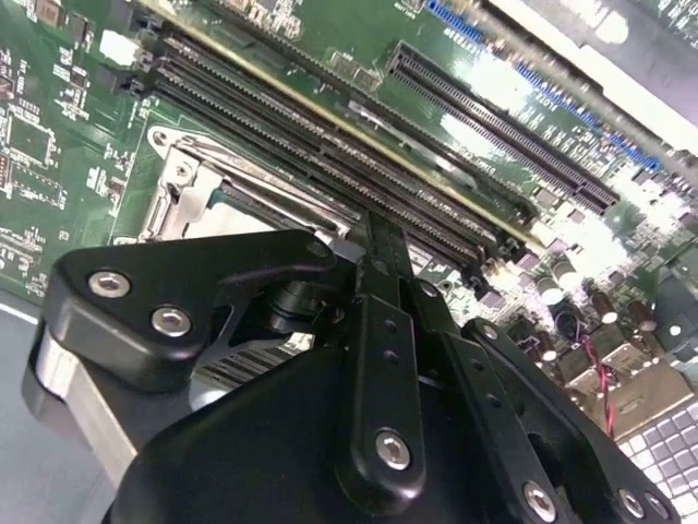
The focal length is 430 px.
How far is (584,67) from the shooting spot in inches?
2.81

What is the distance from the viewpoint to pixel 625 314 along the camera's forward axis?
0.180 metres

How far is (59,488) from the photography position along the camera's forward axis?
172mm

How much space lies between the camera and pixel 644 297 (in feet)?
0.586

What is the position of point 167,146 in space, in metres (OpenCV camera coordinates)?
(-0.067, -0.042, 0.161)

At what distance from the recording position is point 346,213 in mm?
168

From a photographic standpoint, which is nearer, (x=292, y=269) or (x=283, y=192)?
(x=292, y=269)

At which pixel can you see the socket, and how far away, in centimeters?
(180, 197), 16.7 centimeters

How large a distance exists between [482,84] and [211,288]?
11.0 centimetres

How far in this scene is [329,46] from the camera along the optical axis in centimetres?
13.8

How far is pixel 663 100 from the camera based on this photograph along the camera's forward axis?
0.073 meters

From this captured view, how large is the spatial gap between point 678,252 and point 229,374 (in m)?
0.207

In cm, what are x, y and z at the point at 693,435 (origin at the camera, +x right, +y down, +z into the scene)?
(12.3, 6.2, 15.2)

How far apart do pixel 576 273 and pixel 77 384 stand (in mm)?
165

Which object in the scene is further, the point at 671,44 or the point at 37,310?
the point at 37,310

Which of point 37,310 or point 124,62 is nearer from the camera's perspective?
point 124,62

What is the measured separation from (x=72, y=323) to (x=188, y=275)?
0.021m

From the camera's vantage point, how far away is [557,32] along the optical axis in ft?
0.226
